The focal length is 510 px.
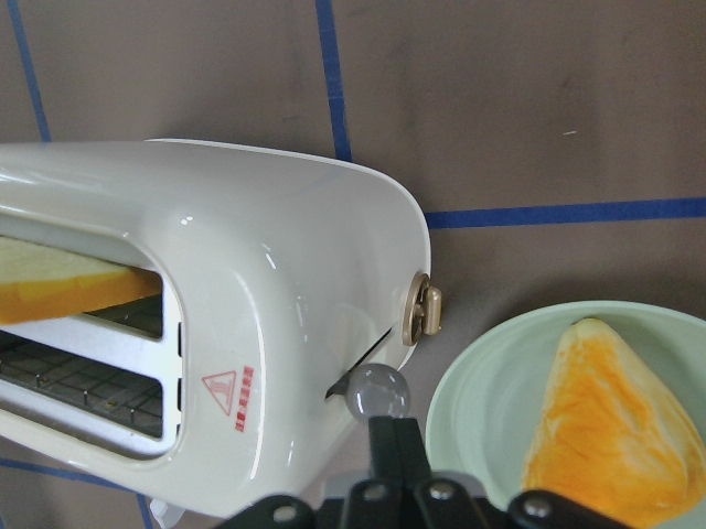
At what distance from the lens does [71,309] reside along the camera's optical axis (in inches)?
6.52

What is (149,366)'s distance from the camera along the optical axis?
0.19 m

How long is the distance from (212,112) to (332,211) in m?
0.17

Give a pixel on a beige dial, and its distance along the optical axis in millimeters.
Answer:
[421,310], 263 millimeters

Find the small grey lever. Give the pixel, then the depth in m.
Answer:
(378,391), 0.173 m

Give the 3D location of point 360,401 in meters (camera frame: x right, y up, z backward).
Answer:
(0.002, -0.047, -0.176)

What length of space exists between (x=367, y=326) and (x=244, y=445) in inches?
2.50

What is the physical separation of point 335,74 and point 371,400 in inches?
7.88

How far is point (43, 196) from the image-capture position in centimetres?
18.7

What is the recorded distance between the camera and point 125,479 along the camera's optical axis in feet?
0.67

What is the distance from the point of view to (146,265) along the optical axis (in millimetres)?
179

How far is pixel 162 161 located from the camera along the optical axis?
8.24 inches

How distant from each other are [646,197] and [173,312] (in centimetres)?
23.0

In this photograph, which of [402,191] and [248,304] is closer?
[248,304]

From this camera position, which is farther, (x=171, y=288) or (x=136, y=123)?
(x=136, y=123)

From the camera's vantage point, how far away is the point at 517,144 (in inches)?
10.73

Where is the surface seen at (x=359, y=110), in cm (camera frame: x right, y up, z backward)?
(0.2, 9.0, -29.9)

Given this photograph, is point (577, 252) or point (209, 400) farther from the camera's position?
point (577, 252)

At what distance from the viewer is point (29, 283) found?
15.3cm
